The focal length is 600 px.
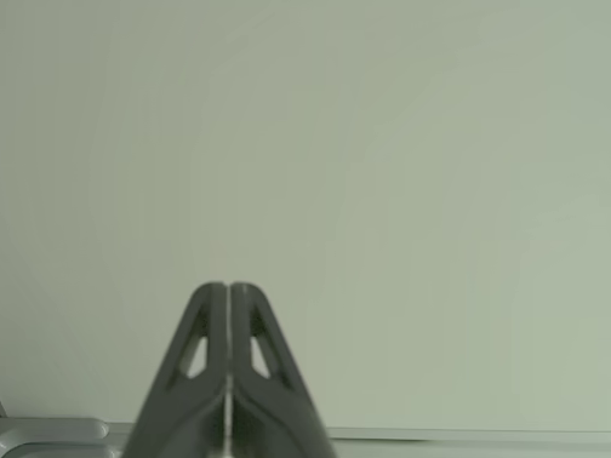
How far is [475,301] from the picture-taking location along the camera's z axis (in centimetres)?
70.3

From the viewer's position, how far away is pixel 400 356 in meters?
0.755

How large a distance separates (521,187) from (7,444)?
0.796 m

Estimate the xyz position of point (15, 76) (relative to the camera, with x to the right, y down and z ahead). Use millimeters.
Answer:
(-280, -150, 543)

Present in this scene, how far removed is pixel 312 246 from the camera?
2.186 feet

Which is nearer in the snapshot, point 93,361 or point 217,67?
point 217,67

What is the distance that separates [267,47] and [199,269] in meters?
0.263

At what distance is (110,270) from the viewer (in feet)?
2.209

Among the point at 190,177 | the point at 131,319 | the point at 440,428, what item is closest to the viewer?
the point at 190,177

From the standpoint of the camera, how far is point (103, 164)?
1.968ft

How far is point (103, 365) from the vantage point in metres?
0.758

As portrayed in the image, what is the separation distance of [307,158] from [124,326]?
0.325 m

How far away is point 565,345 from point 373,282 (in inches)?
9.61

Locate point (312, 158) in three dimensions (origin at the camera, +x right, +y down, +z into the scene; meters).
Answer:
(0.005, -0.071, 0.606)

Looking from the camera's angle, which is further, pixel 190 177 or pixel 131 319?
pixel 131 319

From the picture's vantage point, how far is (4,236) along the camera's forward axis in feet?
2.106

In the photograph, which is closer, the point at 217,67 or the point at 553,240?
the point at 217,67

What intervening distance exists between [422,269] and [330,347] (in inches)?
6.22

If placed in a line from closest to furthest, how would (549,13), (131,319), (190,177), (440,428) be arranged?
(549,13), (190,177), (131,319), (440,428)

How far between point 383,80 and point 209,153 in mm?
180

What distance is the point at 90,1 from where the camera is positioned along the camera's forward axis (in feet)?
1.683

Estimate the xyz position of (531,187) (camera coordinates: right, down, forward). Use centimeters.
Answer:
(21.9, -4.0, 62.1)

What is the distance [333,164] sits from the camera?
0.611 metres
